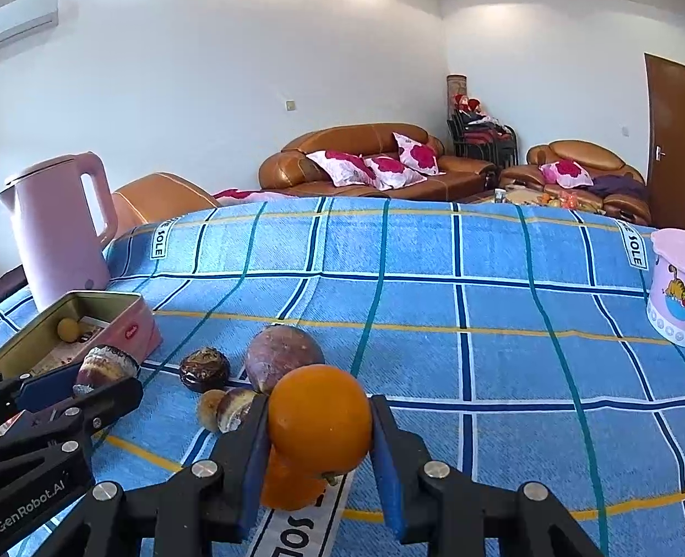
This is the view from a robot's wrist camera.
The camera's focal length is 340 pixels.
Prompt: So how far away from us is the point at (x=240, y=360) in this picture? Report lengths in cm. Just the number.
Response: 24.4

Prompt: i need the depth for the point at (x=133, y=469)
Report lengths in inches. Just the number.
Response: 6.0

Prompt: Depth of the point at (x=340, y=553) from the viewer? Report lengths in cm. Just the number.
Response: 11.4

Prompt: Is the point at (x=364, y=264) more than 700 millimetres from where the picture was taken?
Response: nope

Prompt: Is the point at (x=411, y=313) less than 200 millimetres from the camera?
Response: nope

